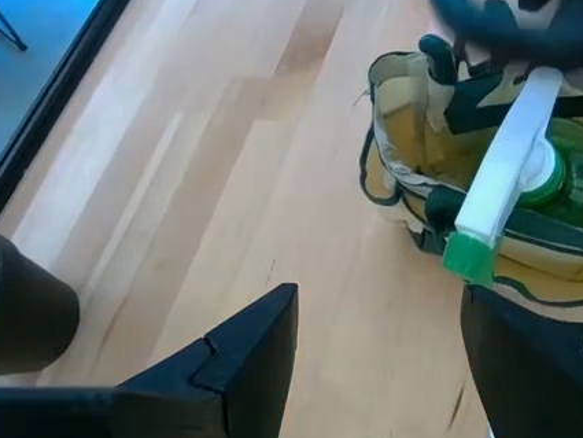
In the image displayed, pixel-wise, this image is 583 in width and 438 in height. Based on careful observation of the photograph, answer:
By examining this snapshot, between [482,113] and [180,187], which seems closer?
[482,113]

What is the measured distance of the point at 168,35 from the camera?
531 millimetres

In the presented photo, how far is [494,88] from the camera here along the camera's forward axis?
0.717ft

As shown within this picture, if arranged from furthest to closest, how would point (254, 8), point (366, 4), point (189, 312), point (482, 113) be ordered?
1. point (254, 8)
2. point (366, 4)
3. point (189, 312)
4. point (482, 113)

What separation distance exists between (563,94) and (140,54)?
45.5 centimetres

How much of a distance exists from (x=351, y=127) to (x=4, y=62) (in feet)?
7.609

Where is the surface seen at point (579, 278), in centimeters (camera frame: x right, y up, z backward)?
(14.3, -2.9, -20.6)

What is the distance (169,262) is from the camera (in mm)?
403

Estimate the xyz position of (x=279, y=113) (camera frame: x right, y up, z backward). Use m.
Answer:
(-0.011, 0.102, -0.435)

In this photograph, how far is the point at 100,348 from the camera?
390mm

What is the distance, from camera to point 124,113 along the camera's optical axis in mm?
499

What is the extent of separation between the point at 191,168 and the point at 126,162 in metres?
0.076

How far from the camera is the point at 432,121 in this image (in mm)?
253

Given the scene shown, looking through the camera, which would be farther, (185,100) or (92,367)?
(185,100)

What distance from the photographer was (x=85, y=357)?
0.390 meters

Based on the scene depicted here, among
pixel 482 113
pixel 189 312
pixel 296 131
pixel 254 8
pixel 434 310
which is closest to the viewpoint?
pixel 482 113

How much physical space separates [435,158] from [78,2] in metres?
2.432

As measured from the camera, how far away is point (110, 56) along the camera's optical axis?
1.788ft

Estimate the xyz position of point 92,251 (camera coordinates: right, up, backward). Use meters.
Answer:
(-0.185, -0.031, -0.435)

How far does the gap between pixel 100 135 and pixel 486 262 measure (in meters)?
0.448

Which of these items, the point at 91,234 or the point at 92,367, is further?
the point at 91,234

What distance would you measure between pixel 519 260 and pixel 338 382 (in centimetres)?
16.4

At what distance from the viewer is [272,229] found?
38.5cm
